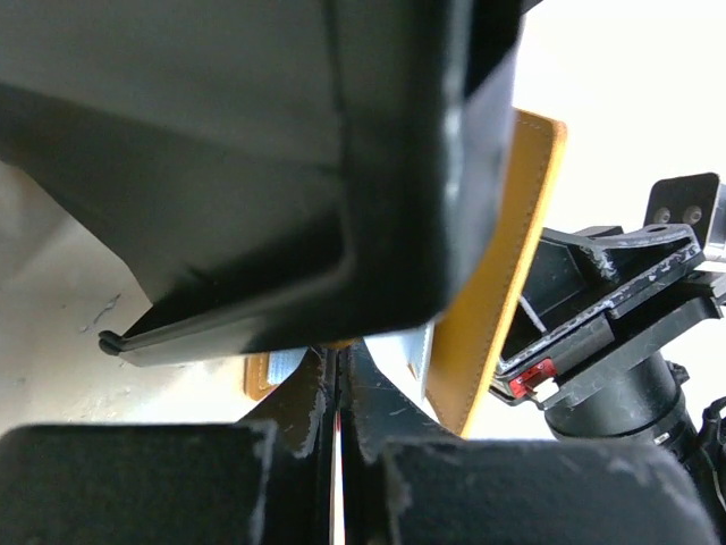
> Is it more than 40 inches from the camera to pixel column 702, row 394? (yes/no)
no
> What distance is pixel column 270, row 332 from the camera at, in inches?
2.6 inches
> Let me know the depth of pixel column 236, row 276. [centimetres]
6.5 centimetres
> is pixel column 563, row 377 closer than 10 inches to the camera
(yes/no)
yes
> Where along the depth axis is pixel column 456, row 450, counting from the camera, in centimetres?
3.3 centimetres
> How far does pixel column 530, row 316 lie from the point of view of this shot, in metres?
0.198 metres
